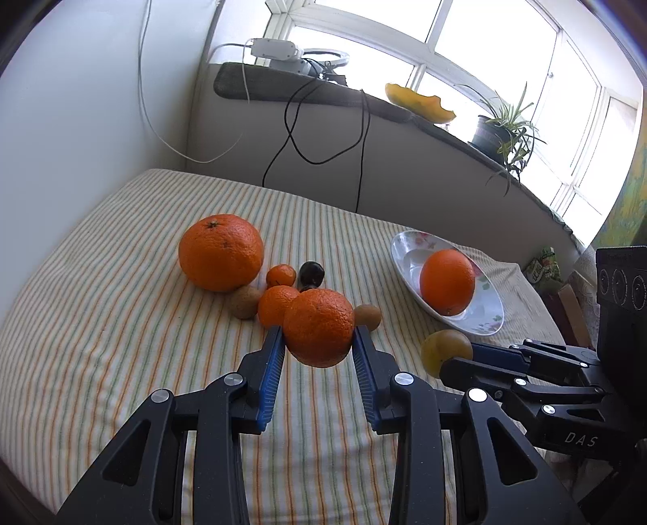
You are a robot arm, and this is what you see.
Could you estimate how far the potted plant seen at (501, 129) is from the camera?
42.8 cm
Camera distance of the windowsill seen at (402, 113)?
43.3 cm
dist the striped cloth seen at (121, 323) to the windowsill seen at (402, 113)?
57.6 cm
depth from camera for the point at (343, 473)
11.7 cm
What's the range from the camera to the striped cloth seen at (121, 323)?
14.3 cm
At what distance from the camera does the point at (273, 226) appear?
29.2 cm
